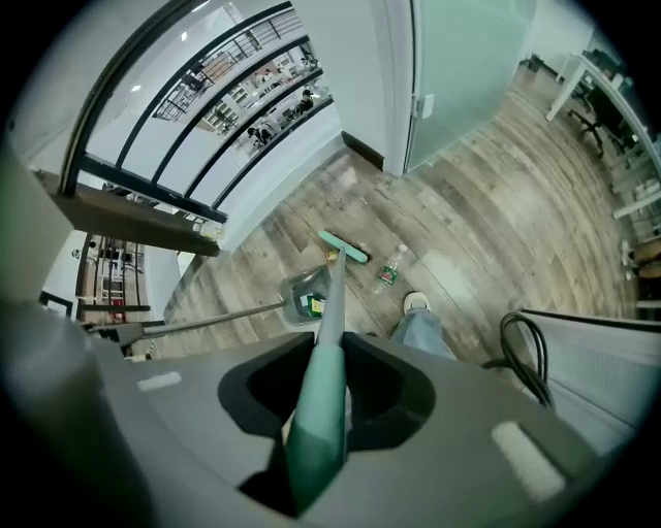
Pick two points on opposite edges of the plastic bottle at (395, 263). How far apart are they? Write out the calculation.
Physical size ≈ 25.6 cm
Opposite edges: (378, 294), (405, 245)
Apparent size = √((405 − 378)² + (294 − 245)²) = 56 px
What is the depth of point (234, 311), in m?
0.908
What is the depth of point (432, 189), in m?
0.672
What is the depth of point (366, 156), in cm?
76.4
